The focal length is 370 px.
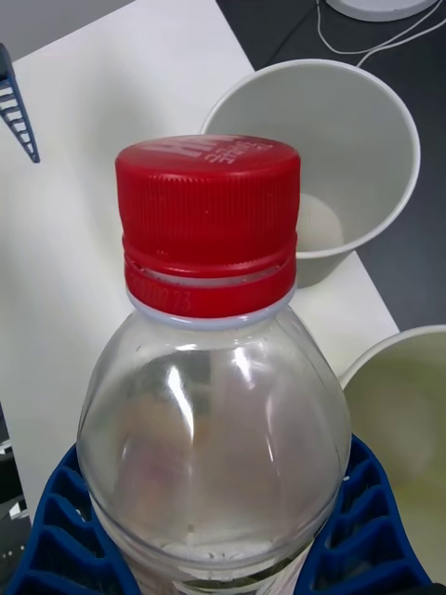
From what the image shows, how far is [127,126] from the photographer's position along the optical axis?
0.655 m

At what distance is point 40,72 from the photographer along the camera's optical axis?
2.340 feet

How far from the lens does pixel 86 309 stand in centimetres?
58.8

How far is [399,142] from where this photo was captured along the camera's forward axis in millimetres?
352

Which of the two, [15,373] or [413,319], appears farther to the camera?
[413,319]

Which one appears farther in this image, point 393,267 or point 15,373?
point 393,267

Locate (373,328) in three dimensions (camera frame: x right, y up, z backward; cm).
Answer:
(21.8, -4.0, -51.7)

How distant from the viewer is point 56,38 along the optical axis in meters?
0.742

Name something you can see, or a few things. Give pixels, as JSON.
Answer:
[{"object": "red cap", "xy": [209, 224]}]

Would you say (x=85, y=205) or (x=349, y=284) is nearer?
(x=349, y=284)

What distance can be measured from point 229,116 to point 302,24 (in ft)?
4.998

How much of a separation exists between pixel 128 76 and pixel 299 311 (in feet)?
1.778

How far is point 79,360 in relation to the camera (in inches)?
22.45

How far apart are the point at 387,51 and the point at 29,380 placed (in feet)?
5.581

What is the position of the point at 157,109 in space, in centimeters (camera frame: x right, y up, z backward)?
(-11.1, 34.4, -65.3)

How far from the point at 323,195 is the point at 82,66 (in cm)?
53.9

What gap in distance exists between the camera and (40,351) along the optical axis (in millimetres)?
580

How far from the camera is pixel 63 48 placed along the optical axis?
718 millimetres
